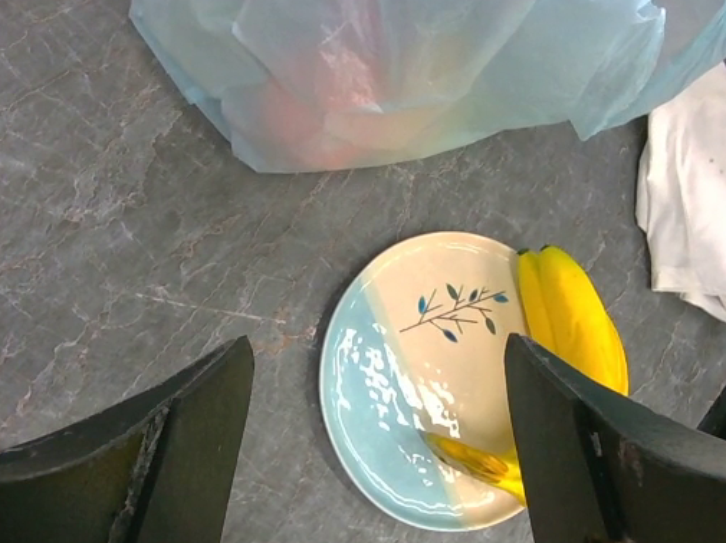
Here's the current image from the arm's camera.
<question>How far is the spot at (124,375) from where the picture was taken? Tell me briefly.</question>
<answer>From the lens, the spot at (124,375) is about 335 mm away.</answer>
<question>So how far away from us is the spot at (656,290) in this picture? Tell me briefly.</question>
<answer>The estimated depth of the spot at (656,290) from the camera is 475 mm.</answer>
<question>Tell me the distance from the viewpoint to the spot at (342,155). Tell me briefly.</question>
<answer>Relative to the camera, the spot at (342,155) sits at a depth of 339 mm.</answer>
